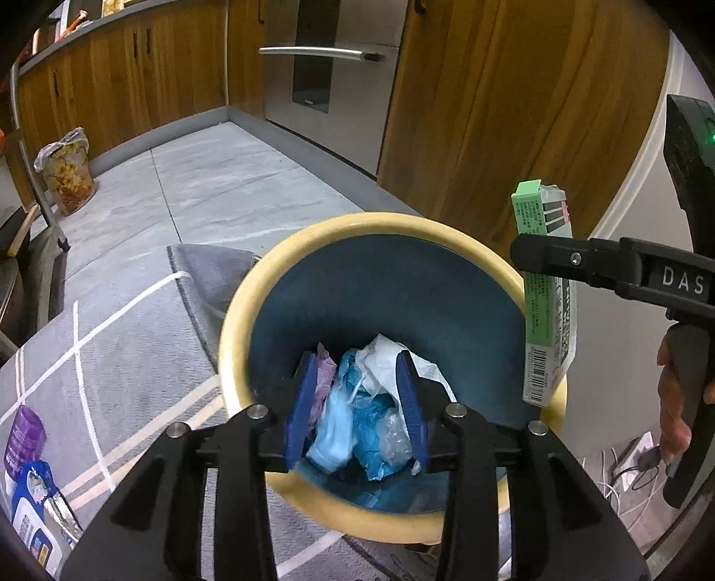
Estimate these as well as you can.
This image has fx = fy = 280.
Operator: what is distance of the surface at column 292, row 93 to the camera
Give it in centimetres.
Robot: 65.8
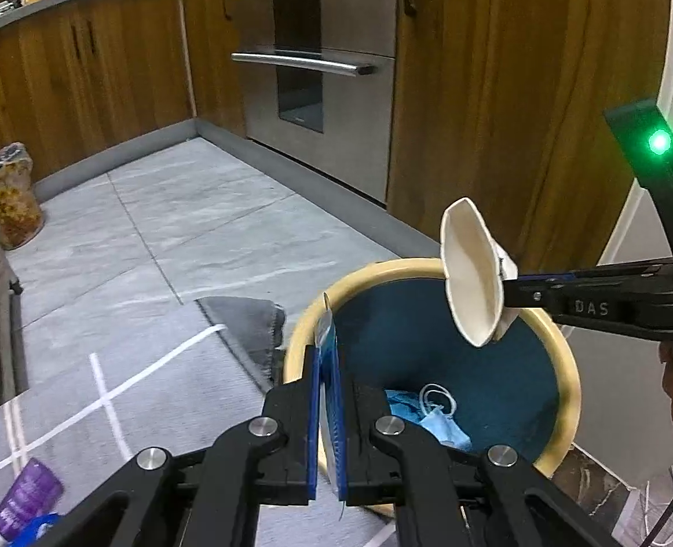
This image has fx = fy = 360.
Operator: what is distance of the surface at column 540, row 201 to the camera
Give it in centimetres.
Robot: 46.7
